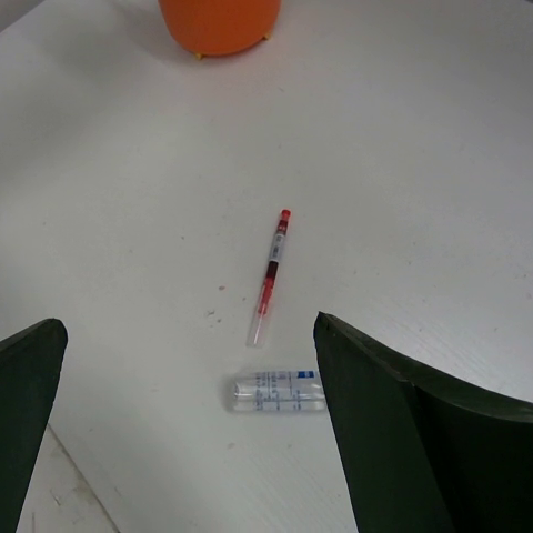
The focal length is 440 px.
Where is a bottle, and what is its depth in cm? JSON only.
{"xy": [287, 391], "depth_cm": 35.7}
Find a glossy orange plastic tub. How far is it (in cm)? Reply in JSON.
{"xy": [208, 27], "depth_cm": 48.7}
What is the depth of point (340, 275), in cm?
41.3
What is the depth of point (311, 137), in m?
0.477
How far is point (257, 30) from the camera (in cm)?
50.8
